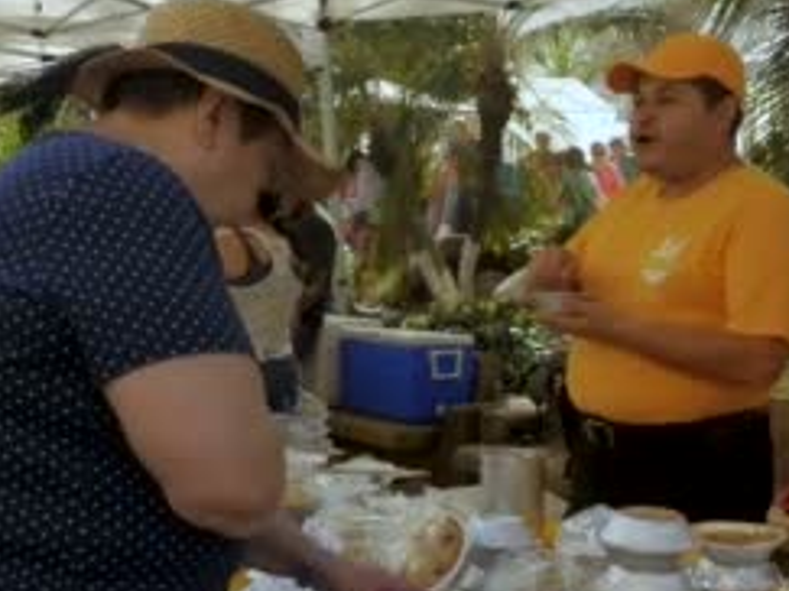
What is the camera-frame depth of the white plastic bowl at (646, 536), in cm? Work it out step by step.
Opposite edges: (600, 530), (693, 543)
True span across the line of sight ≈ 11.0 cm
Span in the image = √((693 - 600)² + (543 - 530)²) = 94 px
Focal length ≈ 1490 px
Depth = focal length × true span / span in the image = 1490 × 11.0 / 94 = 174.4 cm
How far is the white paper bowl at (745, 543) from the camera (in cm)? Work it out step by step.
Opposite edges: (693, 533), (786, 537)
True span across the line of sight ≈ 11.8 cm
Span in the image = √((786 - 693)² + (537 - 533)²) = 93 px
Depth = focal length × true span / span in the image = 1490 × 11.8 / 93 = 189.1 cm
